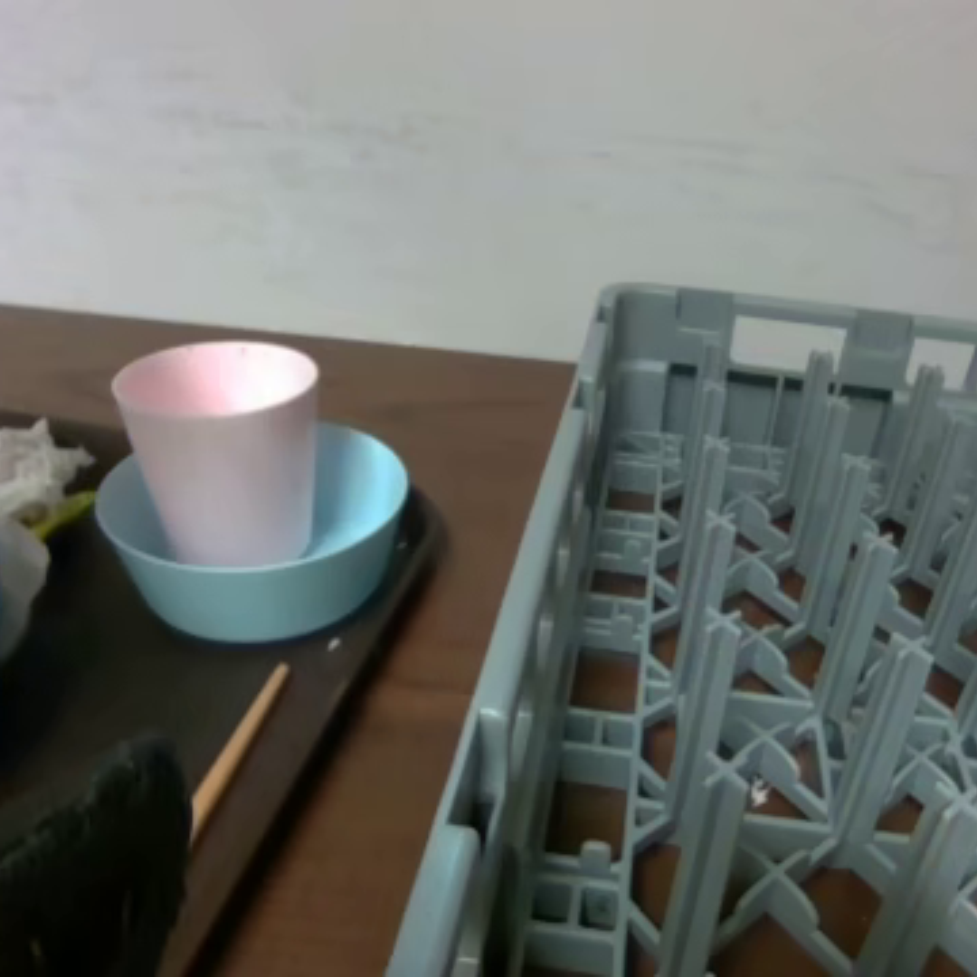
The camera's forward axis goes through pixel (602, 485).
> Give the cup's coordinates in the camera frame, in centimeters, with axes x right, y down, z forward.
[-12.9, -2.2, 31.4]
